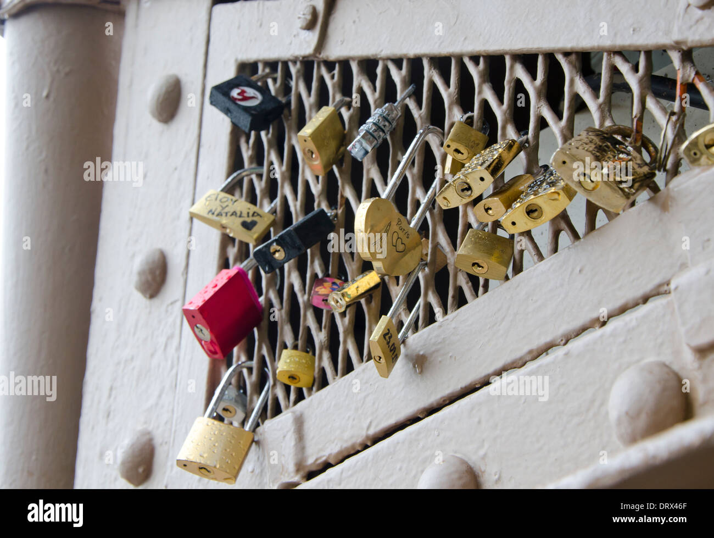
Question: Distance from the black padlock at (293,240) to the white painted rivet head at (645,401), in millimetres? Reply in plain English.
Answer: A string stretched from the white painted rivet head at (645,401) to the black padlock at (293,240) would measure 223 millimetres.

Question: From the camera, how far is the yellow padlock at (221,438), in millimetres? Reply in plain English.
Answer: In camera coordinates, the yellow padlock at (221,438) has a depth of 602 millimetres.

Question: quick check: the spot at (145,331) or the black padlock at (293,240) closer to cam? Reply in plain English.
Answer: In this photo, of the spot at (145,331) and the black padlock at (293,240), the one closer to the camera is the black padlock at (293,240).

